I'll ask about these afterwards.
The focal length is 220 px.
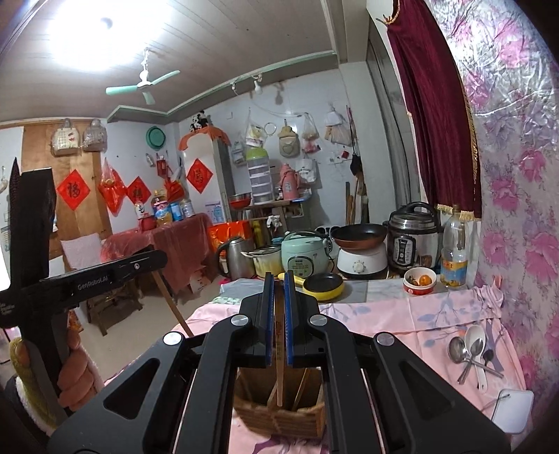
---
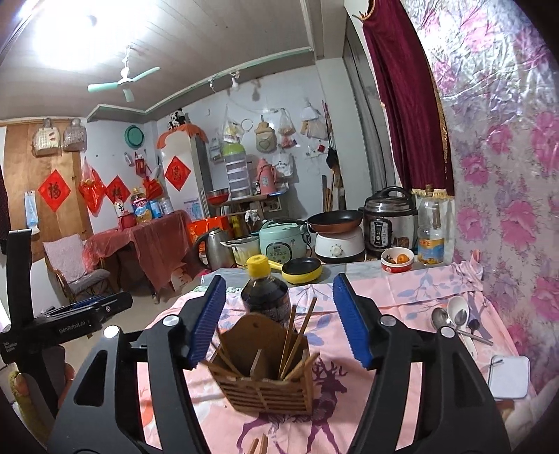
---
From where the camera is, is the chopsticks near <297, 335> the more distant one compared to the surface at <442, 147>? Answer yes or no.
No
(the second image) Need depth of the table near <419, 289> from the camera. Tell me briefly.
0.50 m, roughly.
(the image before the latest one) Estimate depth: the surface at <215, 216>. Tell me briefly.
Roughly 2.54 m.
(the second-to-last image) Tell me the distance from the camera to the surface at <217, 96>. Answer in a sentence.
It's 2.30 m away.
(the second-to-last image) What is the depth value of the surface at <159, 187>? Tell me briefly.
About 2.72 m.
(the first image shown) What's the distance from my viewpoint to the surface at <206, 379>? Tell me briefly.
Close to 0.05 m.
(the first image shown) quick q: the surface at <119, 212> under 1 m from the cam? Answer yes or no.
No
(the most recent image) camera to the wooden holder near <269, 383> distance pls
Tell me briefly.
Maybe 0.24 m.
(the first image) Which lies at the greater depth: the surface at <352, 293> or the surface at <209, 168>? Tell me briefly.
The surface at <209, 168>, by depth.
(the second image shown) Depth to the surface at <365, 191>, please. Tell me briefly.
Maybe 2.15 m.
